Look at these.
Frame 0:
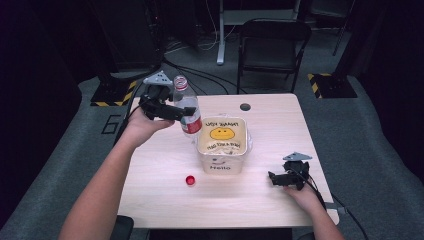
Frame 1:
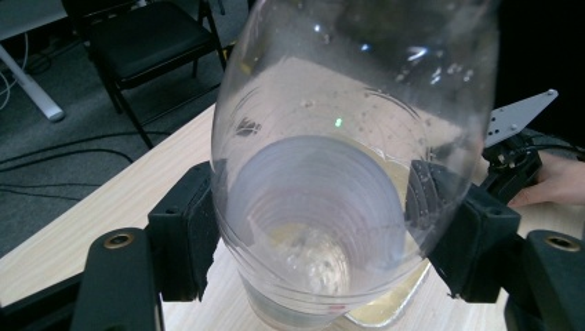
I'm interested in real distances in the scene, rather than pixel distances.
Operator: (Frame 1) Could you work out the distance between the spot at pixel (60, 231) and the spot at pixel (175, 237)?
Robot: roughly 46.3 centimetres
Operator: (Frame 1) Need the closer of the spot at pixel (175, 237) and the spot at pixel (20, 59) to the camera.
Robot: the spot at pixel (175, 237)
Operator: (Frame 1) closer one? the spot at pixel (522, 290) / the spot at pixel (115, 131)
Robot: the spot at pixel (522, 290)
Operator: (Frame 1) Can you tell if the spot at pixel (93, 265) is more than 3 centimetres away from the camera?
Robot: yes
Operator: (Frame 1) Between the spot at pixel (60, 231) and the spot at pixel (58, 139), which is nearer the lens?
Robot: the spot at pixel (60, 231)
